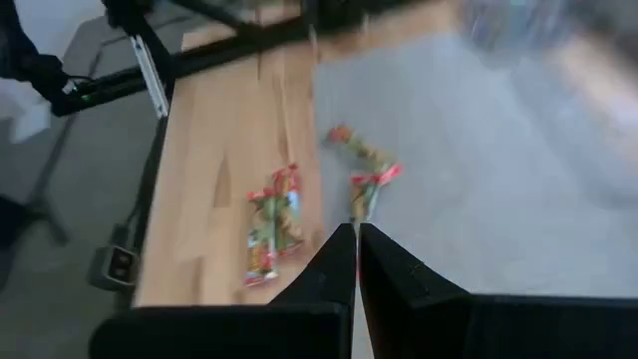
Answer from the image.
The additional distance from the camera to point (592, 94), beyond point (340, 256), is 34.9 cm.
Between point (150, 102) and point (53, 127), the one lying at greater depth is point (53, 127).
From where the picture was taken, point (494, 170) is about 39.9 cm away.
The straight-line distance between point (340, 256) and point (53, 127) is 298.2 cm.
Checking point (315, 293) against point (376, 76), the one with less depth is point (315, 293).
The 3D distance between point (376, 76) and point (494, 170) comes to 24.9 cm.
